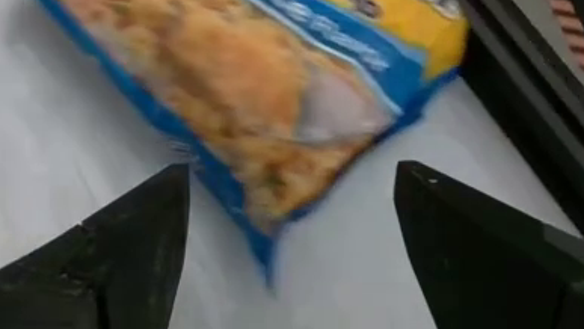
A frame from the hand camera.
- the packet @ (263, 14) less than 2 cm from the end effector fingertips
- no
